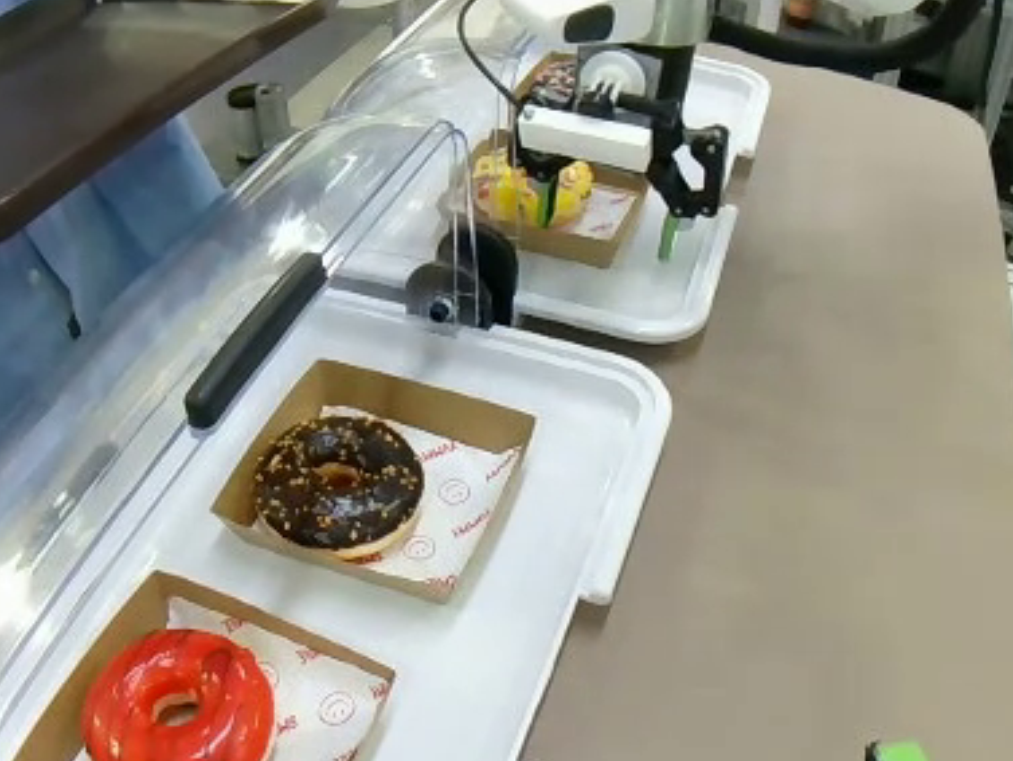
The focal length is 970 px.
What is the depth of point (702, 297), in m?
0.643
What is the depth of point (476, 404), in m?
0.562
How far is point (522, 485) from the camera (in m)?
0.558
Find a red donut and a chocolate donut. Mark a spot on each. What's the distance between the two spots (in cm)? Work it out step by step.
Red donut: at (173, 759), depth ≈ 40.5 cm
Chocolate donut: at (339, 482), depth ≈ 52.2 cm
Gap in the image plane ≈ 13.7 cm
Depth gap = 52.2 - 40.5 = 11.7 cm
Total distance = √(gap in the image plane² + depth gap²) = √(13.7² + 11.7²) = 18.0 cm
